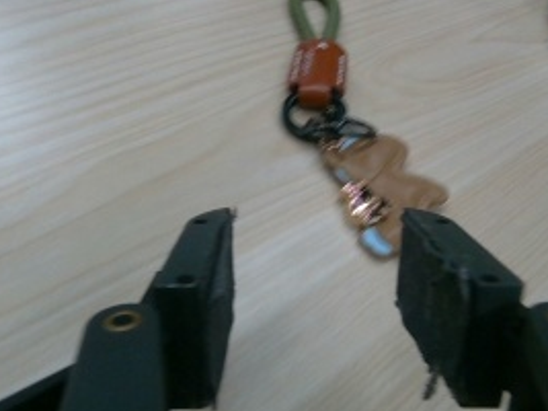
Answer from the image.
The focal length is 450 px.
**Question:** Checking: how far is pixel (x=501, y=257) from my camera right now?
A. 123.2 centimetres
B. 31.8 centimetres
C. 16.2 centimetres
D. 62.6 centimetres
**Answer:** C

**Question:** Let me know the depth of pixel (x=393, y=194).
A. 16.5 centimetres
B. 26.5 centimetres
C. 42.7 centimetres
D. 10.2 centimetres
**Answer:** A

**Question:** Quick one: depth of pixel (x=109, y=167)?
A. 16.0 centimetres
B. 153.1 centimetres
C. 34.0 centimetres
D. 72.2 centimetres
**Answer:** A

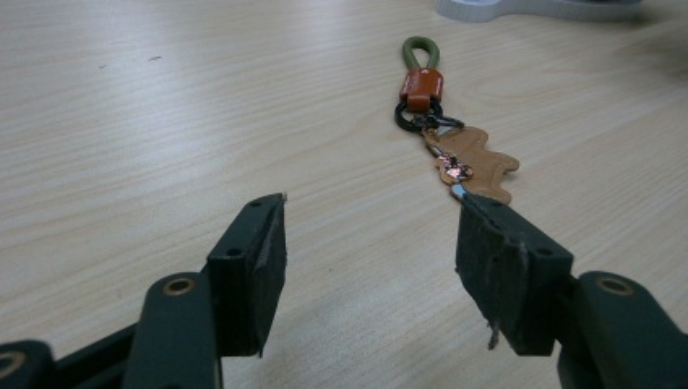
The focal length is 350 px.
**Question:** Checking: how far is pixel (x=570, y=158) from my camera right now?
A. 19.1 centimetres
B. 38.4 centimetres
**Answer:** A

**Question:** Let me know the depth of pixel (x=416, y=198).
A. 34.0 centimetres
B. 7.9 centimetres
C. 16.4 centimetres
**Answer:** C

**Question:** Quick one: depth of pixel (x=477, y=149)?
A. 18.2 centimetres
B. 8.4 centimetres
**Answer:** A

